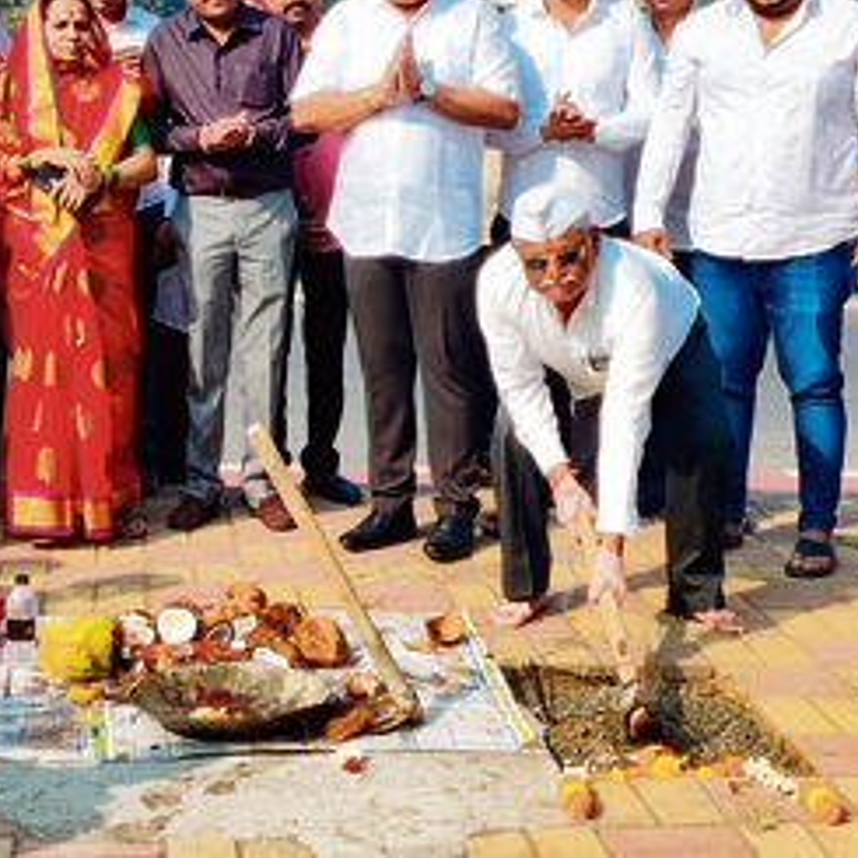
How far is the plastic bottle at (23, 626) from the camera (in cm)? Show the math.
Endpoints: (21, 572), (21, 693)
Real size ≈ 30.8 cm
Size in pixels = 693 - 572 = 121 px
Focal length ≈ 1920 px
Depth = focal length * real size / size in pixels = 1920 * 30.8 / 121 = 488.7 cm
